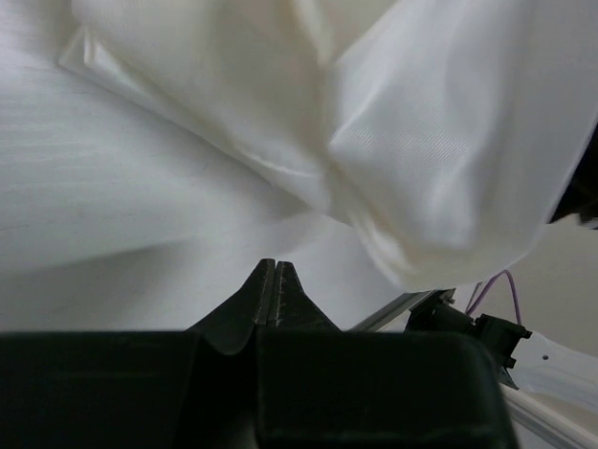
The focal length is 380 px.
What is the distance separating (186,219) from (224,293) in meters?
0.061

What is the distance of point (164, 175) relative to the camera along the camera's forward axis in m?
0.161

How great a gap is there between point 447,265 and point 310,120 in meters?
0.110

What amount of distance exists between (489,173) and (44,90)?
191mm

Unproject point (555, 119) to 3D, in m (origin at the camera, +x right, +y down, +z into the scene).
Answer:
(0.114, -0.047, 0.168)

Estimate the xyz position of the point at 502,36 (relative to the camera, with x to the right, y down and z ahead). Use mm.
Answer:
(88, -81, 163)

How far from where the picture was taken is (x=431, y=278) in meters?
0.211

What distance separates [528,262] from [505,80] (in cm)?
70.0

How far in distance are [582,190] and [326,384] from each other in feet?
0.696

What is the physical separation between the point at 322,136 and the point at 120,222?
0.099 metres

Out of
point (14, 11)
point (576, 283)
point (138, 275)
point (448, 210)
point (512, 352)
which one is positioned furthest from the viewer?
point (576, 283)

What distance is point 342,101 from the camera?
0.170 m

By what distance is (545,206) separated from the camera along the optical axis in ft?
0.599

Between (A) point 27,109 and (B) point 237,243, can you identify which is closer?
(A) point 27,109

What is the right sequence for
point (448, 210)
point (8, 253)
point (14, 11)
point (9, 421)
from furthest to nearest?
point (448, 210) > point (8, 253) > point (14, 11) > point (9, 421)

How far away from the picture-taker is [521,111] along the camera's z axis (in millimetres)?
172

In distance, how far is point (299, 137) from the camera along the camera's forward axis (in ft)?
0.595

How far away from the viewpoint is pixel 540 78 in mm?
165

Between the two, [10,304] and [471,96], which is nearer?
[10,304]

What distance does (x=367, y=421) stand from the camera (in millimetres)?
30

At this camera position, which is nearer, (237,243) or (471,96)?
(471,96)

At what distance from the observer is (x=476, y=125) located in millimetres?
179

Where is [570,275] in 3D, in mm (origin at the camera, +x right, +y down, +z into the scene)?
(508, 95, 706)
